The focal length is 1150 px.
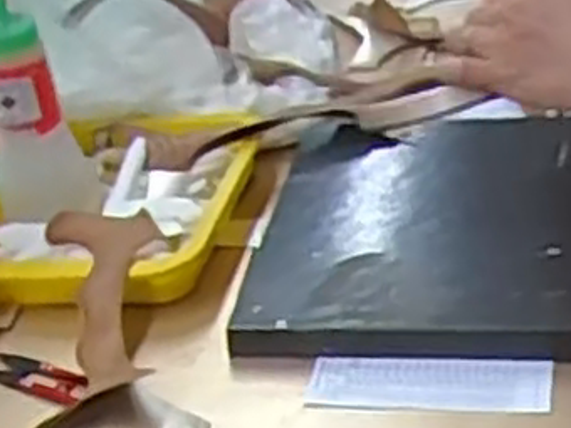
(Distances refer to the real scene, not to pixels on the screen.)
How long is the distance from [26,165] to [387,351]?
310 mm

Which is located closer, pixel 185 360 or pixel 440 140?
pixel 185 360

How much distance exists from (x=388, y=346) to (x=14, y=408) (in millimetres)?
230

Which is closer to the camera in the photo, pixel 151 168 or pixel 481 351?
pixel 481 351

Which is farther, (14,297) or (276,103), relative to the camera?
(276,103)

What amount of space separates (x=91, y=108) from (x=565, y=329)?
1.592ft

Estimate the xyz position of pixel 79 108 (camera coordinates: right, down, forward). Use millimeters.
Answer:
(-175, -90, 992)

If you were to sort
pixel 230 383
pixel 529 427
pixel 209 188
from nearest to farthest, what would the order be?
pixel 529 427, pixel 230 383, pixel 209 188

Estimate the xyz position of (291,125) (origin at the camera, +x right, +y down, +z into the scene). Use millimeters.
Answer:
(5, -71, 928)

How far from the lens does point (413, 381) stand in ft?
2.23

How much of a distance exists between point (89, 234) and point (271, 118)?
0.656 ft

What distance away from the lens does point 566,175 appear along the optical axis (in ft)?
2.40

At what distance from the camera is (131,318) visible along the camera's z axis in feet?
2.54

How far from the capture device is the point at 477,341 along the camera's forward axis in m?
0.68

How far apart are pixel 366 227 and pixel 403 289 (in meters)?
0.09

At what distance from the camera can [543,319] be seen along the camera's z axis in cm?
68.1

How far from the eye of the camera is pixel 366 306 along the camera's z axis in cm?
70.8

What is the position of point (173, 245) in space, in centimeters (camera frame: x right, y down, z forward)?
(-7.6, 2.2, 78.7)

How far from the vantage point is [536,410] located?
64.3cm

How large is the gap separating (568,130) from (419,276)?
13.2cm

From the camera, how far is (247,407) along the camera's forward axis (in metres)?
0.68

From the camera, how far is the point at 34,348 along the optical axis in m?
0.76

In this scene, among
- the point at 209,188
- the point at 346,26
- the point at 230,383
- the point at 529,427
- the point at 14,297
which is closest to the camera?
the point at 529,427
